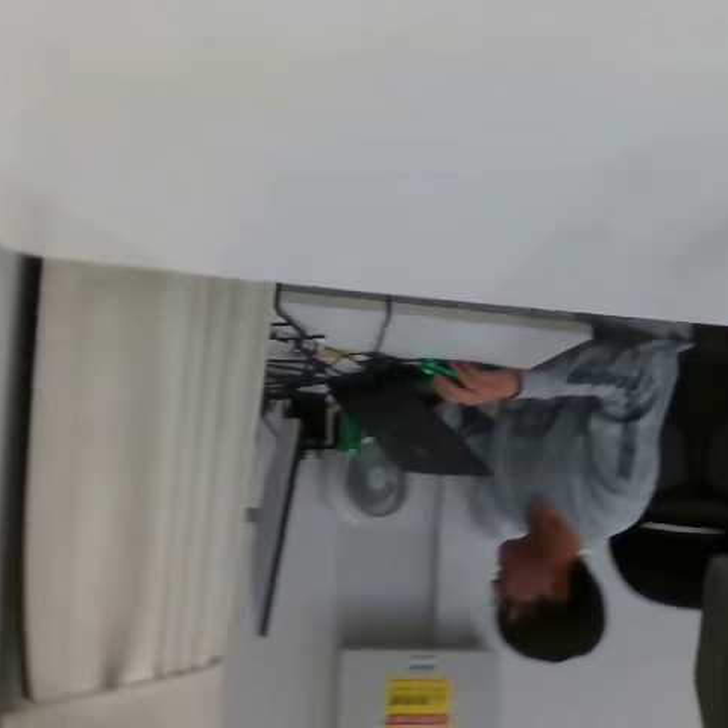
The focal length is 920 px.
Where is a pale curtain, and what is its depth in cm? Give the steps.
Position in the image: (126, 472)
Endpoints: (28, 479), (247, 499)
Apparent size = sqrt((247 - 28)^2 + (499 - 479)^2) = 220 px
Actual size ≈ 18.3 cm
Distance from the camera = focal length * actual size / apparent size = 920 * 18.3 / 220 = 76.5 cm
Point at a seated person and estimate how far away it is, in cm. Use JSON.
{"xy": [580, 472], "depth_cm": 186.2}
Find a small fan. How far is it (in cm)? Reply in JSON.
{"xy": [370, 489], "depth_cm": 291.8}
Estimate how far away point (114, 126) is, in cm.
44.4
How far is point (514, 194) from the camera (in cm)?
49.5
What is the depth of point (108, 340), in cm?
73.2
